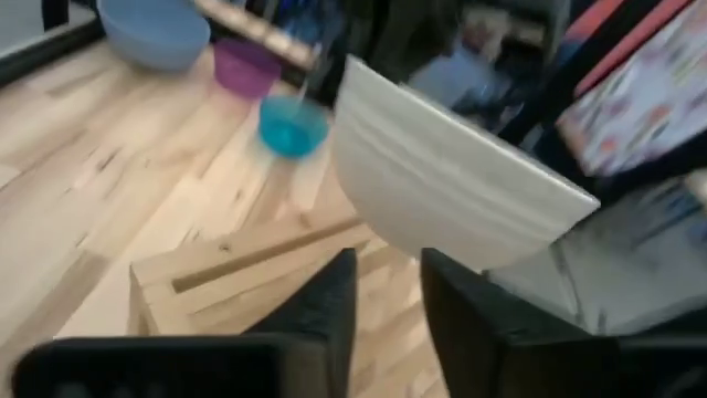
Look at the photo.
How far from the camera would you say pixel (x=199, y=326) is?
21.6 centimetres.
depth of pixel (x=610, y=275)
292.4 centimetres.
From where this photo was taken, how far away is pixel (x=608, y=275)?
291.2 centimetres.
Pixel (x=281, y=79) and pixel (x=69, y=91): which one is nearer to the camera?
Pixel (x=69, y=91).
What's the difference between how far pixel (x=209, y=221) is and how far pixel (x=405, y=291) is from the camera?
14.9 centimetres.
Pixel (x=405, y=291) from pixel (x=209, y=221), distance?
28.3 centimetres.
